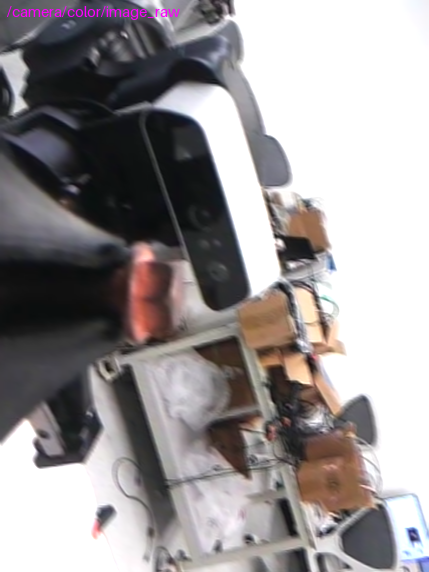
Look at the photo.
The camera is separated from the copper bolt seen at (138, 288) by 0.10 m.
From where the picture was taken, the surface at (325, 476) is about 2.40 m away.
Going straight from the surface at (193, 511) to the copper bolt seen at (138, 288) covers 2.59 m.
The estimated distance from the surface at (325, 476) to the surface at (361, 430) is 1.72 m.
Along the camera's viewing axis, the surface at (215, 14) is 3.71 m out.
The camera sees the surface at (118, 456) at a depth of 2.42 m.
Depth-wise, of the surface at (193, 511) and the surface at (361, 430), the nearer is the surface at (193, 511).
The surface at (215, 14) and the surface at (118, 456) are 2.79 m apart.
